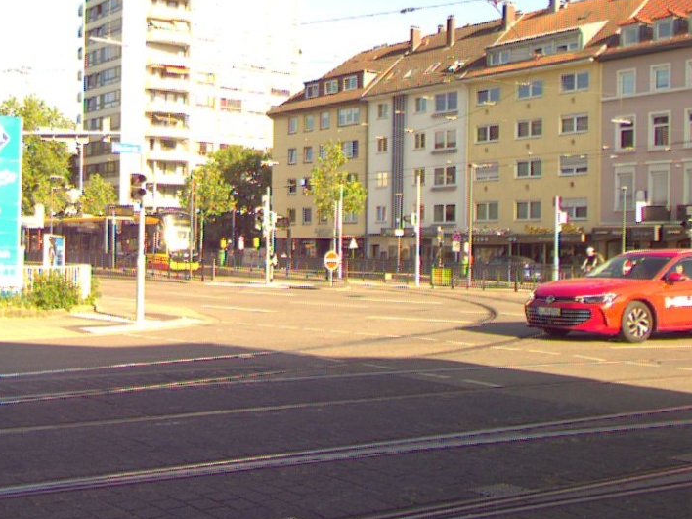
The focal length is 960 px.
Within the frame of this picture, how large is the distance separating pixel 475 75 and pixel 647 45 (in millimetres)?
13188

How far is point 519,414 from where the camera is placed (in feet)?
27.9

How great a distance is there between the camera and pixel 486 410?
8.47 metres

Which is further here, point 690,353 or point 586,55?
point 586,55

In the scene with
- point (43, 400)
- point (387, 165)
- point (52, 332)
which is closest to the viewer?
point (43, 400)

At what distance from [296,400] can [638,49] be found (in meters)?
62.8

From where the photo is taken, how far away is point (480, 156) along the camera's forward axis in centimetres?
7547

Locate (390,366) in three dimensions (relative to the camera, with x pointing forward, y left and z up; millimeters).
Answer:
(11445, -455, -1166)

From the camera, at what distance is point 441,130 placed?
78.2m

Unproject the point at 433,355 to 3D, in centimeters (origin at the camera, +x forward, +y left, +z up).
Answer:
(1260, -102, -115)

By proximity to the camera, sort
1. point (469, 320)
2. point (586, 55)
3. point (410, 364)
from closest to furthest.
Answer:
point (410, 364)
point (469, 320)
point (586, 55)

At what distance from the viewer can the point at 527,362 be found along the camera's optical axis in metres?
12.4

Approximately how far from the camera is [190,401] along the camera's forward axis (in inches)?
323

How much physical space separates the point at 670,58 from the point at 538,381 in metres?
58.8

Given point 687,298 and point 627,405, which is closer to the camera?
point 627,405

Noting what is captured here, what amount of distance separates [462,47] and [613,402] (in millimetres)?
72214

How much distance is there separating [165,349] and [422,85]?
6927 cm

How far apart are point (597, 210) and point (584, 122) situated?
5.76 meters

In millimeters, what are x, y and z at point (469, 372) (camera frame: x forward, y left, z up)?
(10958, -1254, -1174)

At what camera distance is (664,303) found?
1712 cm

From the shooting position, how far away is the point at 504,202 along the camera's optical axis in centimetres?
7386

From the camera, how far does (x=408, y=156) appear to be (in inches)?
3170

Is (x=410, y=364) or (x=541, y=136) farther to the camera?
(x=541, y=136)
